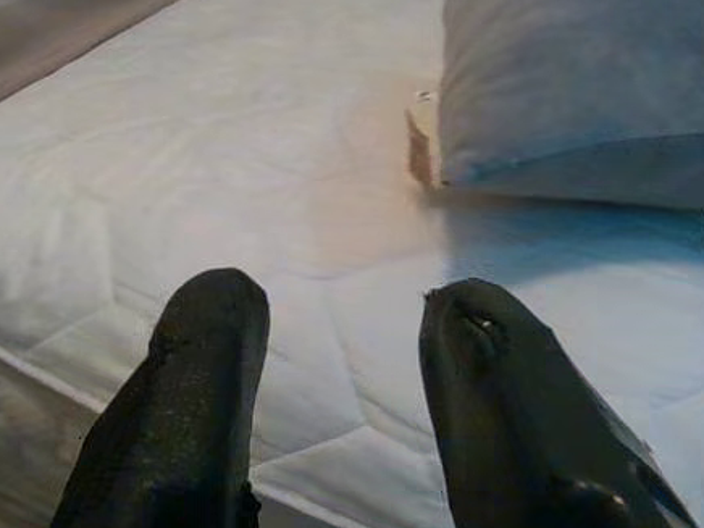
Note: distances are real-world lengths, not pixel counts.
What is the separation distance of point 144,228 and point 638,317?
12.78 inches

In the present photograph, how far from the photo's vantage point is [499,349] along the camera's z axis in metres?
0.080

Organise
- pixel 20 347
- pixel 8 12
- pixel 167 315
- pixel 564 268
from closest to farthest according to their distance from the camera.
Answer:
1. pixel 167 315
2. pixel 564 268
3. pixel 20 347
4. pixel 8 12

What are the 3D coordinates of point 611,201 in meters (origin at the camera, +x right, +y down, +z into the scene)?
(0.148, -0.036, 0.395)

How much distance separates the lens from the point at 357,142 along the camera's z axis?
1.745 feet

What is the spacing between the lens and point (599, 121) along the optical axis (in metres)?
0.339

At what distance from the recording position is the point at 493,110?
0.345 m

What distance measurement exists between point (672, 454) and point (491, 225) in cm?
17.0

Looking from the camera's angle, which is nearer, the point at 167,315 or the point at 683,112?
the point at 167,315

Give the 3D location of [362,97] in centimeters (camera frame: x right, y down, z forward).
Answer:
(0.8, -14.8, 59.2)

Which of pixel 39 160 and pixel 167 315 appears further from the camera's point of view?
pixel 39 160

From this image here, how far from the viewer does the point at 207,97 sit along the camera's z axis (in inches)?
24.36

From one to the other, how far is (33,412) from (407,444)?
0.297m

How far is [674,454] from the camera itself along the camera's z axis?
328 mm

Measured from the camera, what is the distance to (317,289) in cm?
41.3

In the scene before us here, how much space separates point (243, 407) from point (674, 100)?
1.078 feet

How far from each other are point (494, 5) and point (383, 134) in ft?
0.563

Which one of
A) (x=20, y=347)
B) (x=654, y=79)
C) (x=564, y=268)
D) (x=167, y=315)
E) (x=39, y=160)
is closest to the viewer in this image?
(x=167, y=315)

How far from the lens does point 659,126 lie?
34.1cm

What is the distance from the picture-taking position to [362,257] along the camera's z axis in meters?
0.427

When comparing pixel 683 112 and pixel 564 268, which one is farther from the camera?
pixel 564 268

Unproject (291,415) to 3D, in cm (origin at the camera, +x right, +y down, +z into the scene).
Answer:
(-3.5, 8.8, 38.3)

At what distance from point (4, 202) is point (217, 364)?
0.512 meters
